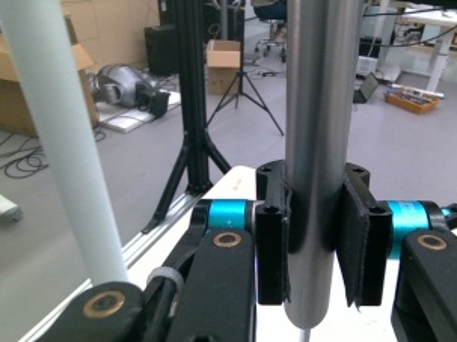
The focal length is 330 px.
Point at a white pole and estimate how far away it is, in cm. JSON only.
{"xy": [29, 11], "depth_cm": 10.6}
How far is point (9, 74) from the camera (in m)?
1.675
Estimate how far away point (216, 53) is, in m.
2.542
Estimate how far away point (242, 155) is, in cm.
198.1
